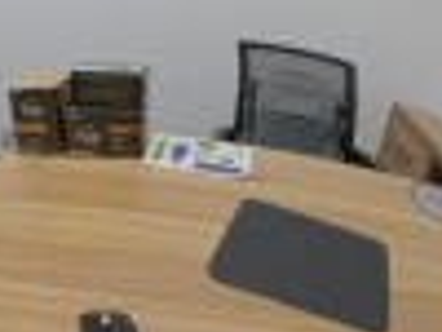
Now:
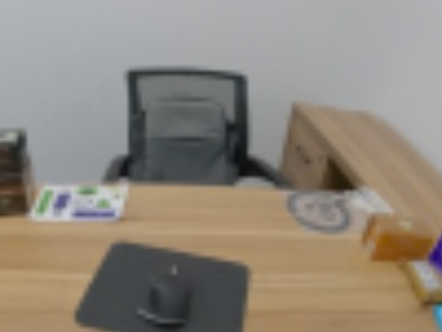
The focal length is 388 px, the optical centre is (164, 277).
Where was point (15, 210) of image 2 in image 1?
[128, 151]
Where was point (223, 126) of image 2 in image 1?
[334, 109]
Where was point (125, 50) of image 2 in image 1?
[226, 27]
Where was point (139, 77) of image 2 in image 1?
[249, 49]
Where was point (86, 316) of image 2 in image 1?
[219, 271]
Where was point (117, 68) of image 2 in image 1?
[216, 44]
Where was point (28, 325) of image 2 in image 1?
[149, 273]
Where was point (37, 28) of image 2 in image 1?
out of view
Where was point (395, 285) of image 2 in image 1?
out of view
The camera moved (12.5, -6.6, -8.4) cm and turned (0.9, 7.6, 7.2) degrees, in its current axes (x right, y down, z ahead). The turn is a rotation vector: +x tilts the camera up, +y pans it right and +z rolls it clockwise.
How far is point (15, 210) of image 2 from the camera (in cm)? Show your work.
Same point in image 1: (128, 151)
Lens distortion: too large to triangulate
Estimated depth: about 76.7 cm
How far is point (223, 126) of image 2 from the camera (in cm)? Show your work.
Same point in image 1: (334, 109)
Lens distortion: too large to triangulate
Estimated depth: about 119.5 cm
